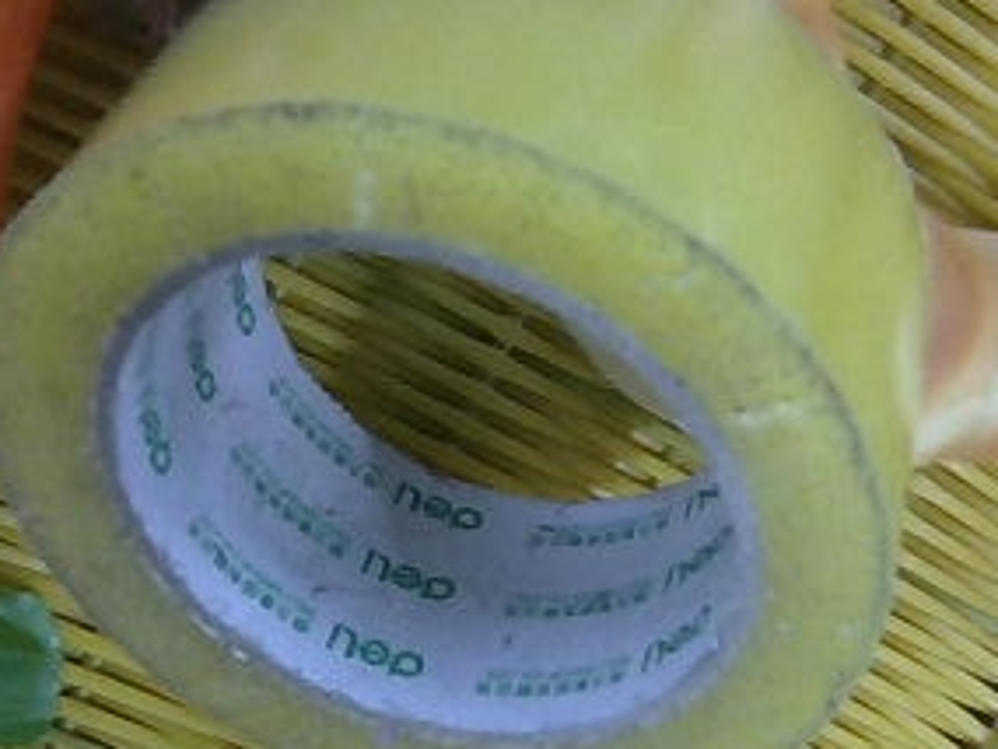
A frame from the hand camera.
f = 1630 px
The yellow tape roll is approximately 10 cm in width.
The range from the camera to the yellow tape roll is 16 cm.
